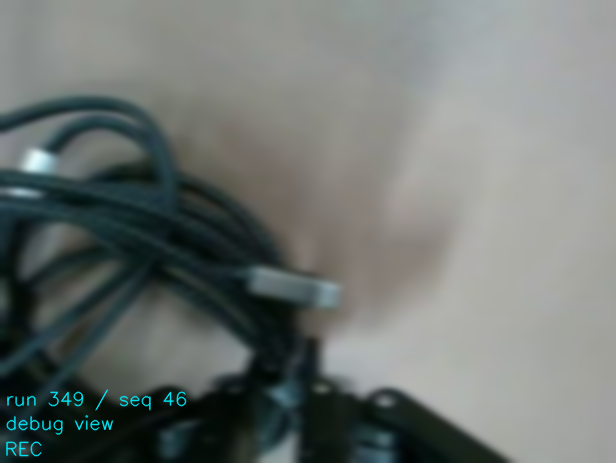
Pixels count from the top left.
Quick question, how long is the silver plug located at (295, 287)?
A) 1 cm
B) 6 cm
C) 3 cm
C) 3 cm
